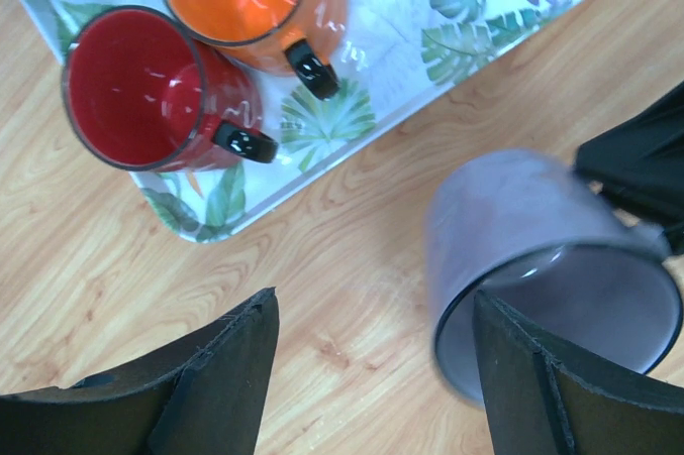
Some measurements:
Q1. A gripper sweeps horizontally across the image from the left edge to the right edge. Which does it pass first, the orange mug @ (x=280, y=35) or the red mug @ (x=164, y=108)?
A1. The red mug

Q2. If a vertical line swept across the image from right to left, which would it hit last: the red mug @ (x=164, y=108) or the orange mug @ (x=280, y=35)?
A2. The red mug

Q3. To close the sideways distance to the handle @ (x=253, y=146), should the arm shift left or right as seen by the wrist camera?
A3. Left

Q4. Using the usual image convention with the origin at the top-left corner, which has a smaller row index: the red mug @ (x=164, y=108) or the orange mug @ (x=280, y=35)?
A4. The orange mug

Q5. If the gripper pushed the handle sideways away from itself, which way would the handle slide, right or left, from the camera's view?
A5. Left

